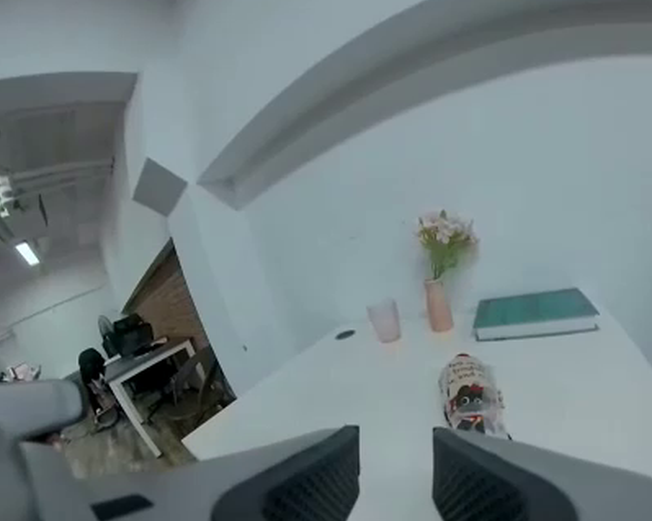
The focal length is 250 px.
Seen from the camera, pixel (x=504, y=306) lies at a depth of 456 millimetres.
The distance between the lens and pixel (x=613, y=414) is 118 millimetres.
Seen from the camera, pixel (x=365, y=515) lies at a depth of 169 millimetres.
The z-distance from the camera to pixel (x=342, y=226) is 808 millimetres.
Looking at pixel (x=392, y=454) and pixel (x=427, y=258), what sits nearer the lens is pixel (x=392, y=454).
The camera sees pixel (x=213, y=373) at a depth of 1496 millimetres.
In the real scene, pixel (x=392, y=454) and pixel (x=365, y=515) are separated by 87 millimetres, point to point.
